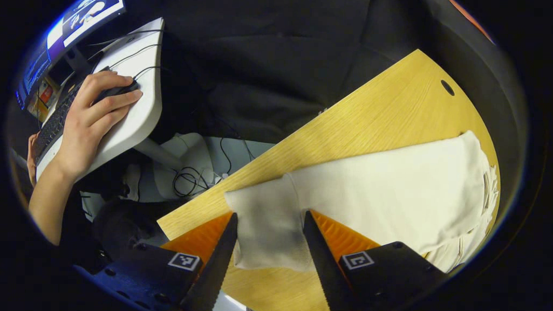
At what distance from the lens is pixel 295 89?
2.418 ft

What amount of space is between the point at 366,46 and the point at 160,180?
126.6 centimetres

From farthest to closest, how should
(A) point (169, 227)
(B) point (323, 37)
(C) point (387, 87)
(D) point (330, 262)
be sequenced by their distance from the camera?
(B) point (323, 37) → (C) point (387, 87) → (A) point (169, 227) → (D) point (330, 262)

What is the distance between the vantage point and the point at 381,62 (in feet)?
1.801

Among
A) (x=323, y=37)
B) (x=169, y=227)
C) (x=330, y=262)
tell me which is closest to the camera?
(x=330, y=262)

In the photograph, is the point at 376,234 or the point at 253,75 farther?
the point at 253,75

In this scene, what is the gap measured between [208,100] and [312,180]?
30.20 inches

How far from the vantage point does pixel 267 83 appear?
692 millimetres

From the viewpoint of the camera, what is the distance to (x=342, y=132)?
0.176 meters

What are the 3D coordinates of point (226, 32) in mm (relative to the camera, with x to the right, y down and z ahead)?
(-168, -472, 423)

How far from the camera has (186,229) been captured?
134 millimetres

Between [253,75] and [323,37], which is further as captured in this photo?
[253,75]

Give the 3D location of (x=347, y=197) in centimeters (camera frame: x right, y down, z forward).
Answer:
(6.7, 4.6, 15.0)

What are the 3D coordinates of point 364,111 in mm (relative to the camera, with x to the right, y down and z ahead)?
(110, -61, 188)

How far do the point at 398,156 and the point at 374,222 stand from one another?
0.288ft

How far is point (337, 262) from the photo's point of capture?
0.230ft

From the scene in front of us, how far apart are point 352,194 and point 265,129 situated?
0.827 meters

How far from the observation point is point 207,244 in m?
0.090

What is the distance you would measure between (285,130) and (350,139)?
812 millimetres

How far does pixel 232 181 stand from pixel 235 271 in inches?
4.08

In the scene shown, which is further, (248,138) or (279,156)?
(248,138)

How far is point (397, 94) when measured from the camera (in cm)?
20.4

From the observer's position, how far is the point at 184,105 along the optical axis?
29.45 inches
